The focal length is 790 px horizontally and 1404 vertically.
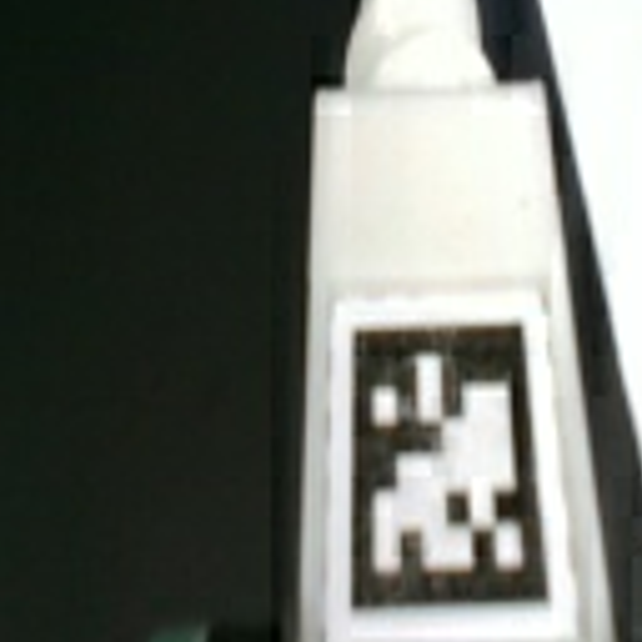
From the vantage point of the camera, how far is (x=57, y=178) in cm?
25.2

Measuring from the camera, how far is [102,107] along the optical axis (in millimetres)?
262

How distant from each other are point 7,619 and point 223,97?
111 mm

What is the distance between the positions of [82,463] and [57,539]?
0.042 feet

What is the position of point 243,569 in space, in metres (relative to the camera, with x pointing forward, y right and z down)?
(0.208, -0.020, 0.036)

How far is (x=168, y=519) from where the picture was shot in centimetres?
21.3

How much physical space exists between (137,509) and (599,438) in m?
0.127

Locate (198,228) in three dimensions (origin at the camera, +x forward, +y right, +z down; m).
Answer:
(0.245, -0.037, -0.016)

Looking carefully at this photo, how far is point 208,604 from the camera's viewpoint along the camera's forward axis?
20.5 centimetres

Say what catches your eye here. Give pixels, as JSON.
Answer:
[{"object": "white table leg", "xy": [458, 318]}]

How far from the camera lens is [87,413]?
22.4 cm

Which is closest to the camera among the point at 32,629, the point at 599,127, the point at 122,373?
the point at 32,629

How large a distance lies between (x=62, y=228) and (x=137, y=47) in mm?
47

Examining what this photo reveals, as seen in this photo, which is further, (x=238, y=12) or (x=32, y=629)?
(x=238, y=12)

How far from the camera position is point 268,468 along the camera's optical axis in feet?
0.713

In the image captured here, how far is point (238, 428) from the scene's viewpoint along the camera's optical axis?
22.2cm

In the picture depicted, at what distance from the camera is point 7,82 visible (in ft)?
0.870

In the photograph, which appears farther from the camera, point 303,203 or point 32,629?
point 303,203
